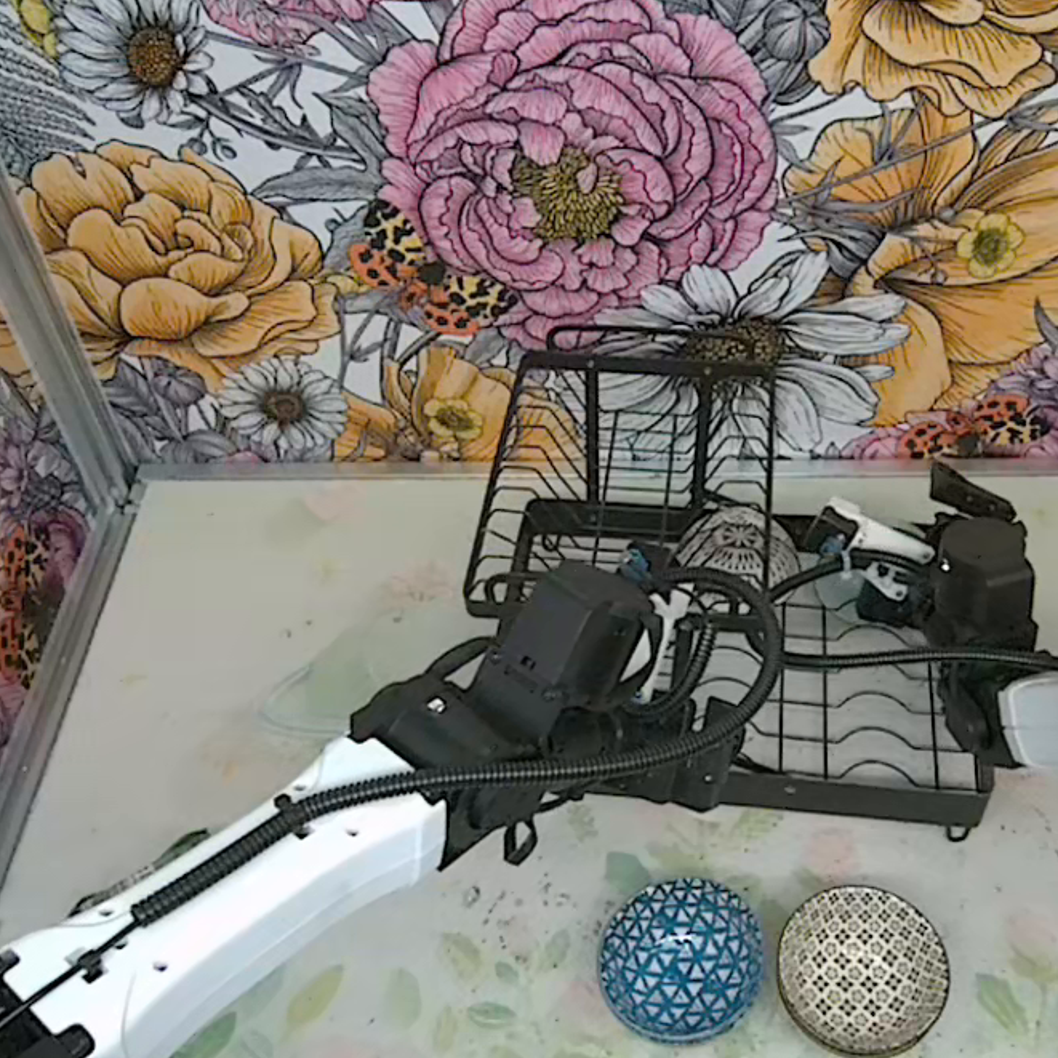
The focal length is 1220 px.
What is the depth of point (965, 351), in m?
1.175
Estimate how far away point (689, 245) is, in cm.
108.2
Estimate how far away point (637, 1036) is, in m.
0.817
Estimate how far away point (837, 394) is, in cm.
121.4
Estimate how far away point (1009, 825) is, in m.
0.987
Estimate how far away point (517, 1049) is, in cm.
86.9
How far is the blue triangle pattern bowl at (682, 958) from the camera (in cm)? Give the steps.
Edge pixels: (623, 899), (740, 1016)
Actual size ~ 11.6 cm
Size in the image = sqrt((740 - 623)**2 + (1016 - 899)**2) = 165 px
Distance from the camera = focal length * actual size / size in the image = 1220 * 11.6 / 165 = 85.8 cm
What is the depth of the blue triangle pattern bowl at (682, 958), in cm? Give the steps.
Edge pixels: (621, 1018), (742, 897)
Actual size ~ 11.9 cm
Size in the image = sqrt((742 - 621)**2 + (1018 - 897)**2) = 171 px
Distance from the camera = focal length * actual size / size in the image = 1220 * 11.9 / 171 = 84.9 cm
